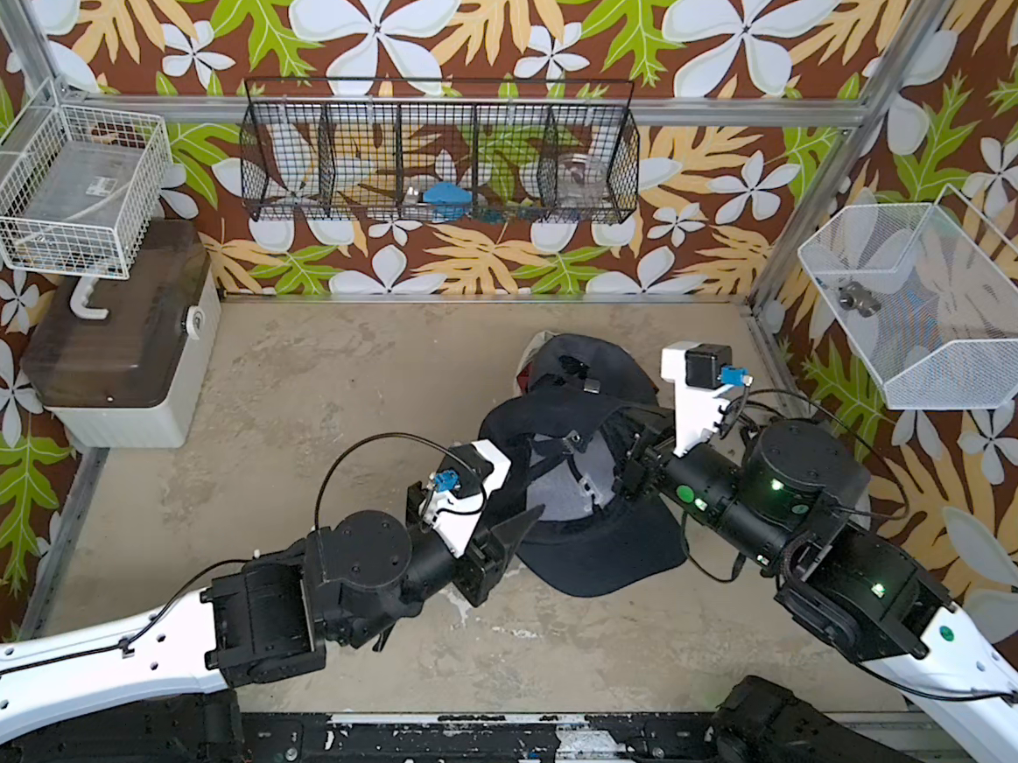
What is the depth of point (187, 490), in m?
0.980
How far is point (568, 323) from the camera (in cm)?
120.1
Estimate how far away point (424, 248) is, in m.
1.185
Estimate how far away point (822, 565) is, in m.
0.478
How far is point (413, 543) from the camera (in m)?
0.521
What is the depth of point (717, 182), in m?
1.071
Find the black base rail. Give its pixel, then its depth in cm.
(678, 748), 75.9 cm
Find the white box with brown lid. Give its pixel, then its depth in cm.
(114, 361), 93.6 cm
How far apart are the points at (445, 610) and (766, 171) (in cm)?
86.3
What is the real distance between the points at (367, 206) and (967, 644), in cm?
93.5
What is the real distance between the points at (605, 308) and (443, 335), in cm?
31.6
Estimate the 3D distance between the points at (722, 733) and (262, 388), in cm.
81.0
